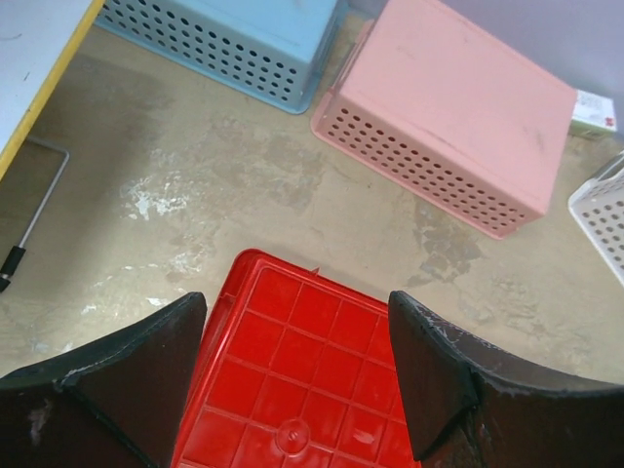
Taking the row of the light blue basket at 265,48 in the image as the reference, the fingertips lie below it.
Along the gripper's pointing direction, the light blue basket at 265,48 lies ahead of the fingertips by 31.2 cm.
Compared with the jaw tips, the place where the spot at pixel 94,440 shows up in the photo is lower.
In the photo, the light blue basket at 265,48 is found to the left of the gripper.
